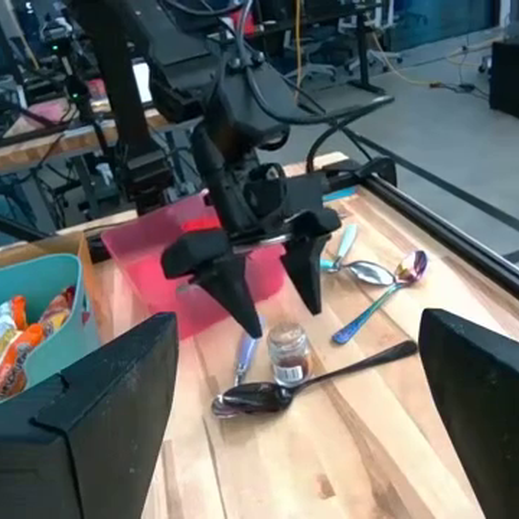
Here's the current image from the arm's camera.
Give the position of the jar in the camera frame (x right, y down, z forward), in centimeters.

(2.3, 8.8, 46.7)

